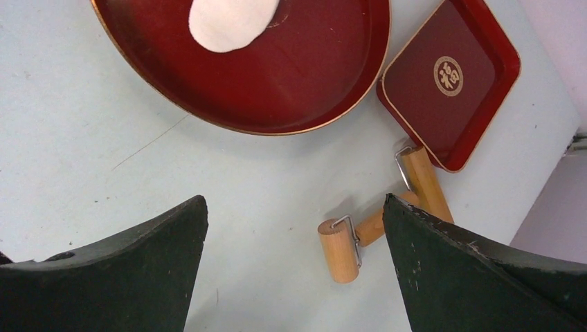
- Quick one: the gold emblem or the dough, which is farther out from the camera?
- The gold emblem, I'd say.
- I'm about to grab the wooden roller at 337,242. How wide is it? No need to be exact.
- It's about 1 in across.
